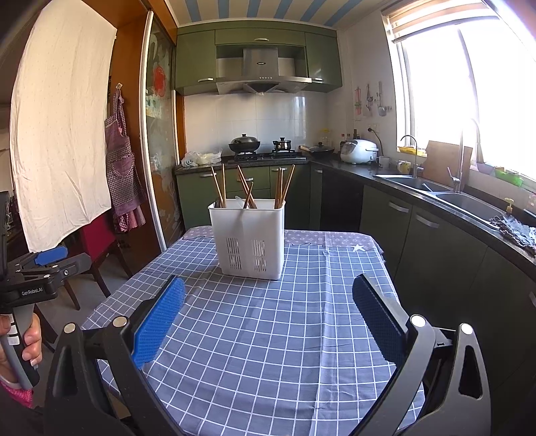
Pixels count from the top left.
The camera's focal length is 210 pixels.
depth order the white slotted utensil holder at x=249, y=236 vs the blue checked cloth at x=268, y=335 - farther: white slotted utensil holder
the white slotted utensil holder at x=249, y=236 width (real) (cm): 14.1
